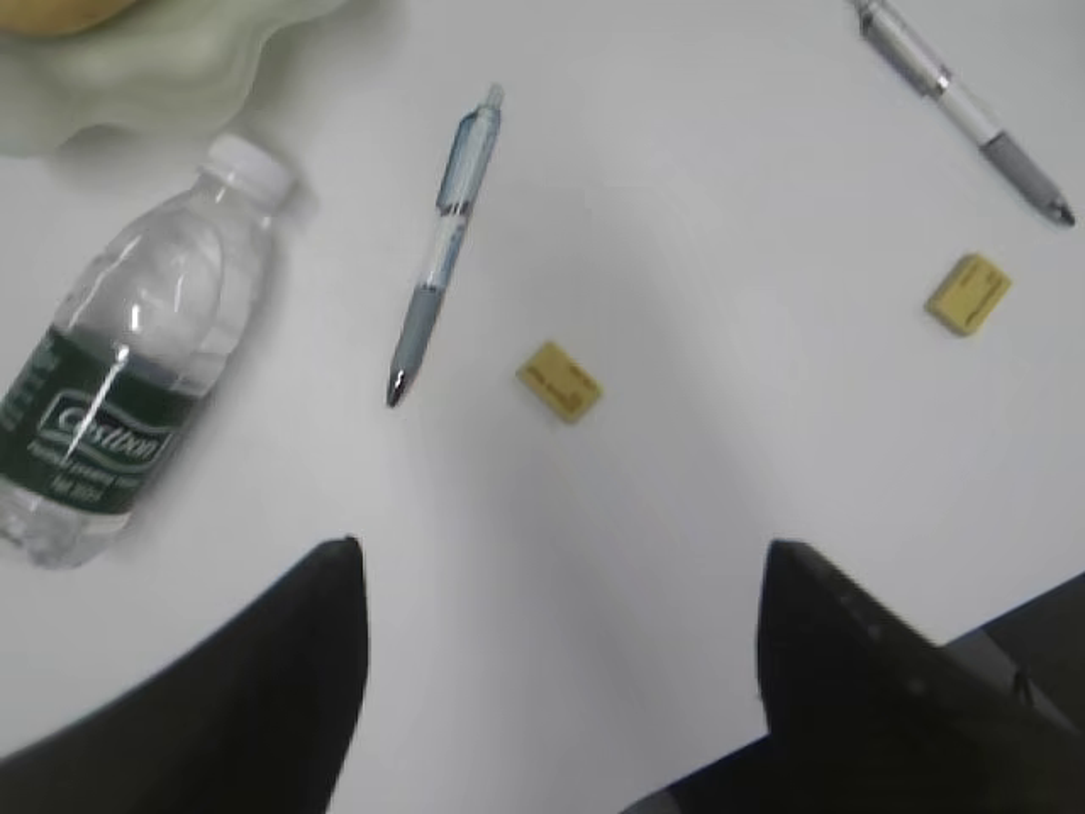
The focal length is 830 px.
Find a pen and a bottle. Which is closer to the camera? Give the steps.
Pen: pixel (477, 136), depth ~ 34.9 cm
Bottle: pixel (141, 340), depth ~ 29.7 cm
Compare the depths: 29.7 < 34.9
Closer to the camera: bottle
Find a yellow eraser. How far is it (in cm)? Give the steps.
Position in the image: (551, 373)
Endpoints: (532, 356), (588, 409)
Apparent size = sqrt((588 - 532)**2 + (409 - 356)**2) = 77 px
Real size ~ 3.2 cm
Depth = focal length * real size / apparent size = 830 * 3.2 / 77 = 34.5 cm
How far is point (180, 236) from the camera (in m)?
0.304
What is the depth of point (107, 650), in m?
0.347
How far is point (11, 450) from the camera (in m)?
0.289
